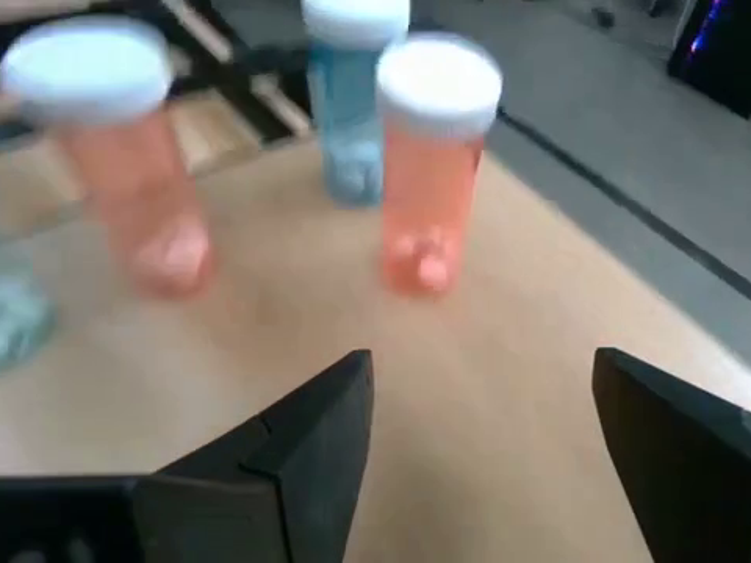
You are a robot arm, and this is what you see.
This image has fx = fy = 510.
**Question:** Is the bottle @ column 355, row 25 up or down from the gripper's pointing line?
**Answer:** up

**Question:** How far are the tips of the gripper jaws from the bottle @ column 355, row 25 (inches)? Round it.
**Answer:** 3

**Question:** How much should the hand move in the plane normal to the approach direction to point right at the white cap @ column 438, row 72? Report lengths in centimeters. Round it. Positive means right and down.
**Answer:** (-1, -6)

